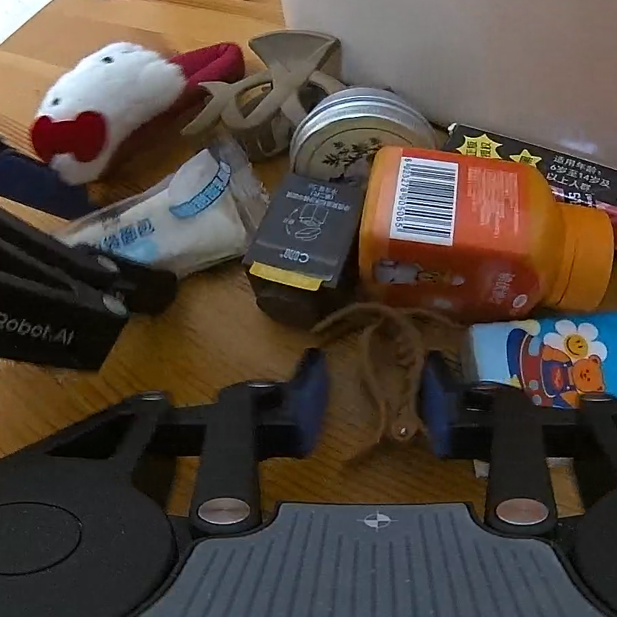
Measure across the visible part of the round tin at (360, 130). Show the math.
Actual size ≈ 4.4 cm
Opposite edges: (290, 160), (413, 108)
Apparent size = √((413 − 290)² + (160 − 108)²) = 134 px
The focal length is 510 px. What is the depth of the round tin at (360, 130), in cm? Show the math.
Depth = focal length × actual size / apparent size = 510 × 4.4 / 134 = 16.7 cm
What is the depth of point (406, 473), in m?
0.138
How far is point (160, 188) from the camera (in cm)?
17.4
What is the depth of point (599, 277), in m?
0.137
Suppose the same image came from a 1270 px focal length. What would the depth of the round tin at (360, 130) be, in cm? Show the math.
Depth = focal length × actual size / apparent size = 1270 × 4.4 / 134 = 41.7 cm
